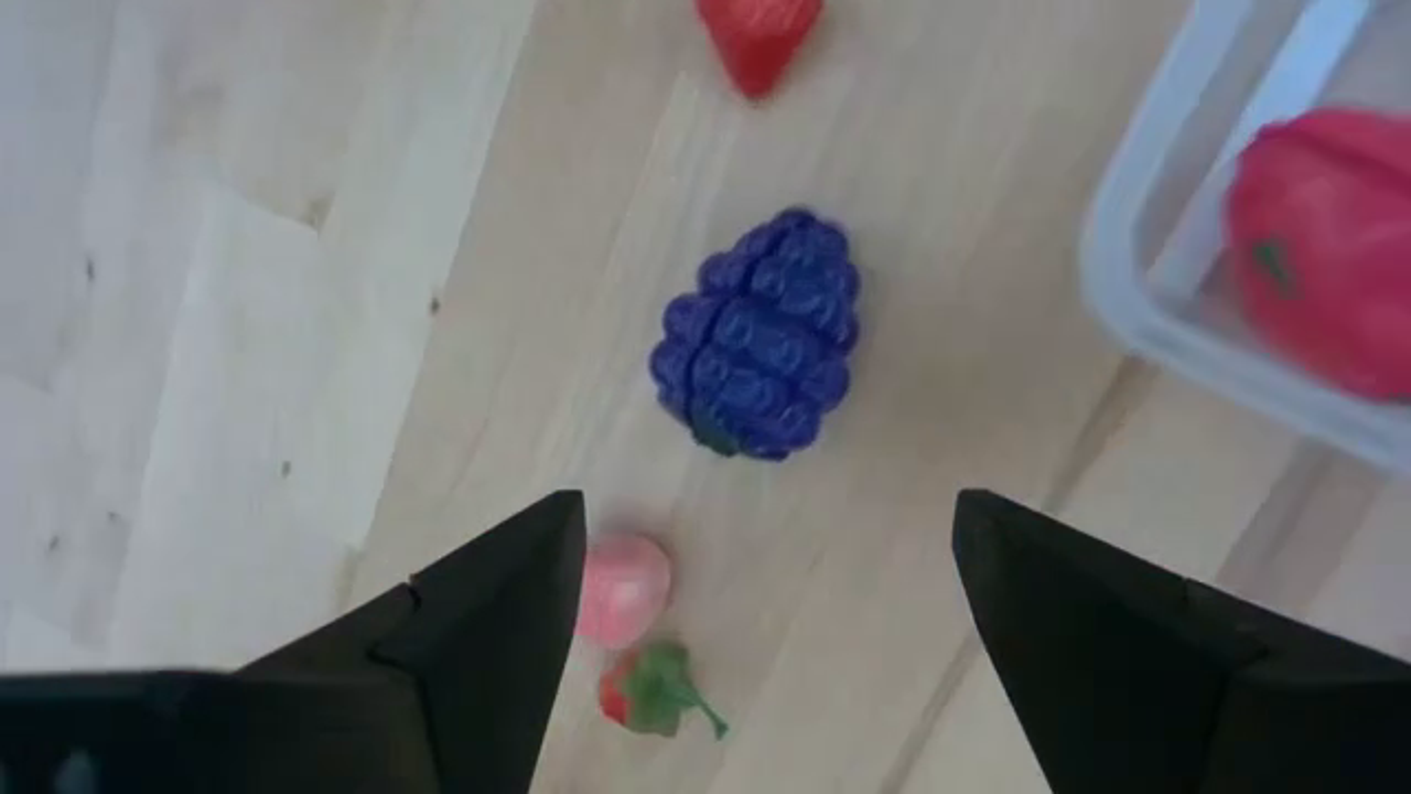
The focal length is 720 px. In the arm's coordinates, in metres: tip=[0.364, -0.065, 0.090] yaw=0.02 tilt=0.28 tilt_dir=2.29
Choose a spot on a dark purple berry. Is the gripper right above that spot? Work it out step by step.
Dark purple berry: at (757, 334)
Going straight down, the gripper lands at: (802, 450)
Offset right in the picture ≈ -0.010 m
Offset up in the picture ≈ 0.028 m
Picture right, in the arm's axes = (cos(yaw), sin(yaw)) = (cos(0.02), sin(0.02)) = (1.000, 0.020)
Picture up, in the arm's axes = (-sin(yaw), cos(yaw)) = (-0.020, 1.000)
Move = offset right × picture right + offset up × picture up = -0.010 × (1.000, 0.020) + 0.028 × (-0.020, 1.000) = (-0.011, 0.028) m
Target = tip + move = (0.364, -0.065) + (-0.011, 0.028) = (0.353, -0.037) m
Length of the move = √((-0.011)² + 0.028²) = 0.030 m
Lined up (within 0.02 m)? 0.030 ≥ 0.02, so no
